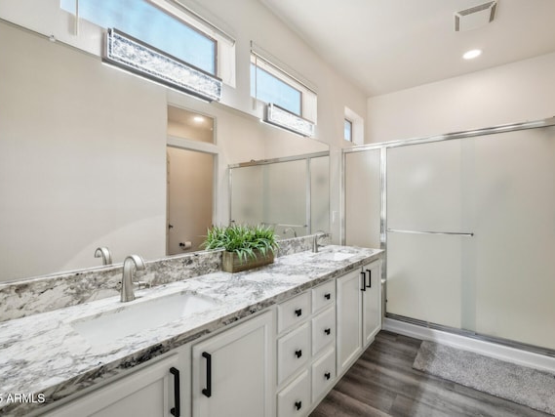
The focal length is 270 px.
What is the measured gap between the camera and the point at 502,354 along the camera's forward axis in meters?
2.15

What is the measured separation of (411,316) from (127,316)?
2.56 m

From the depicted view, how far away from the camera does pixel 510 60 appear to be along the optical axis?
2597 millimetres

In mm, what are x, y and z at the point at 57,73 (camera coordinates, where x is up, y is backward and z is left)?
(542, -1112, 883)

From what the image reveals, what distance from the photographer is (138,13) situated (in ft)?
4.59

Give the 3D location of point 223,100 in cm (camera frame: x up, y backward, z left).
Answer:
(70, -175, 34)

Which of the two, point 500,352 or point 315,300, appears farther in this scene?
point 500,352

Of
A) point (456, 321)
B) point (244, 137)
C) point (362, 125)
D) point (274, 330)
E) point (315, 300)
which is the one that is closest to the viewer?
point (274, 330)

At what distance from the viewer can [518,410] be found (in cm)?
160

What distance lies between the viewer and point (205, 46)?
5.60ft

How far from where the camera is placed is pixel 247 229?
1.88 metres

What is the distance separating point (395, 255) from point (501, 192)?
1.07 m

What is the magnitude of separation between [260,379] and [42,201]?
115 cm

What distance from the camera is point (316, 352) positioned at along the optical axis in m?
1.58

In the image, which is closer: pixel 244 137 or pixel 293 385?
pixel 293 385

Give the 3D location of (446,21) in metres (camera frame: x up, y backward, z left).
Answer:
(1.50, -2.09, -1.36)

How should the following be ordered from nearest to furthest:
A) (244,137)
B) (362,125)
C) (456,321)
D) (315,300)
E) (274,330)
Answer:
(274,330) → (315,300) → (244,137) → (456,321) → (362,125)

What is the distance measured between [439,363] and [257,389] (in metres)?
1.72

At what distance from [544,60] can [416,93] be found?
1141 millimetres

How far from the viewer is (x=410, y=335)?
2.59 metres

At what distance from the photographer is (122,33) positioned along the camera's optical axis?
1.26 meters

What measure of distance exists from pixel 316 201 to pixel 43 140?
2.07 m

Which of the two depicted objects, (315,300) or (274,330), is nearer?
(274,330)
